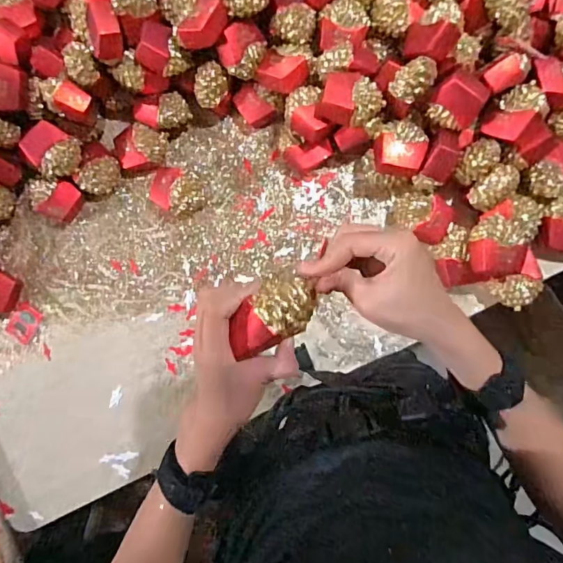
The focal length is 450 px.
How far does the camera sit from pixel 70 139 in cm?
67.2

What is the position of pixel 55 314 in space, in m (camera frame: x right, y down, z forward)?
(-0.377, 0.054, 0.735)

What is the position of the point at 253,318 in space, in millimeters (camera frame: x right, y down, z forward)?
(-22, 27, 345)

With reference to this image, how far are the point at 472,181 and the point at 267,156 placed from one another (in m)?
0.309

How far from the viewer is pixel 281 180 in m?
0.716

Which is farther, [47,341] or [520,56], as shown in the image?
[47,341]

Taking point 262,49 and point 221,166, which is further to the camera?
point 221,166

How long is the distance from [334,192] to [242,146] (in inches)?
6.50

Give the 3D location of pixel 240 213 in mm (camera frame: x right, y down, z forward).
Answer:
(-67, -111, 719)

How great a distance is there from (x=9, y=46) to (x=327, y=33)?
19.13 inches

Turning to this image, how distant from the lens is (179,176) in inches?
27.05

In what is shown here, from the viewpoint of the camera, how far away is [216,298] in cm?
35.0

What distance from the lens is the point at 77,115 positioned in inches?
25.15

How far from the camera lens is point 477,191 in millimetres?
646

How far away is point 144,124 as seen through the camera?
0.690 m

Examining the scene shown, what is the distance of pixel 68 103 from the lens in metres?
0.625

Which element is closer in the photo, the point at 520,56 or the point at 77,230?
the point at 520,56

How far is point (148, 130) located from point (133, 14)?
0.167 m

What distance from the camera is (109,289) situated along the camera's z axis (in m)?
0.733

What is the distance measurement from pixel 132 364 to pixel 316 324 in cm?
30.4
